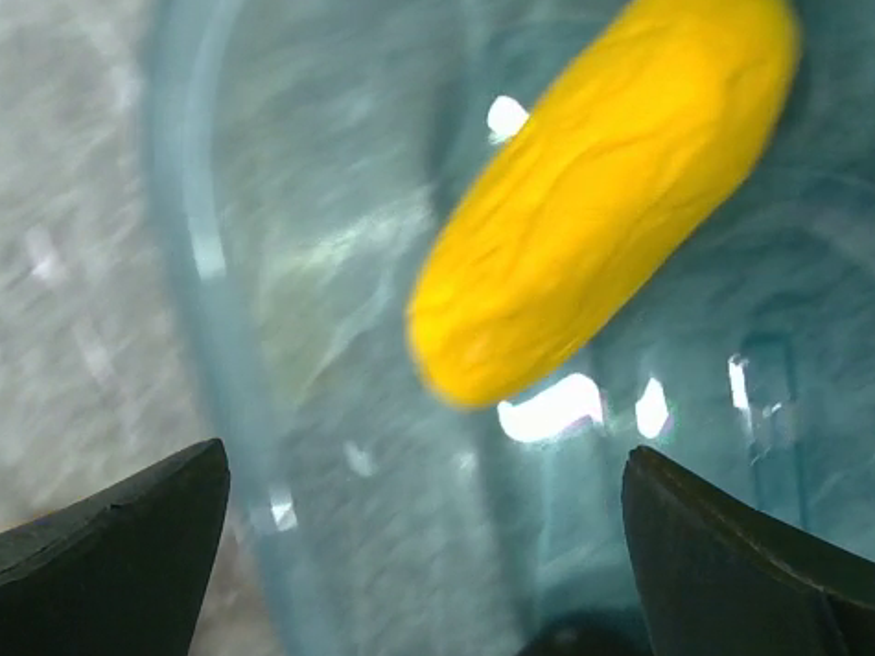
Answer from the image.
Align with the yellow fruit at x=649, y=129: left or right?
Right, I think.

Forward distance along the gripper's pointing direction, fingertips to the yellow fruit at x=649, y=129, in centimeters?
5.3 cm forward.

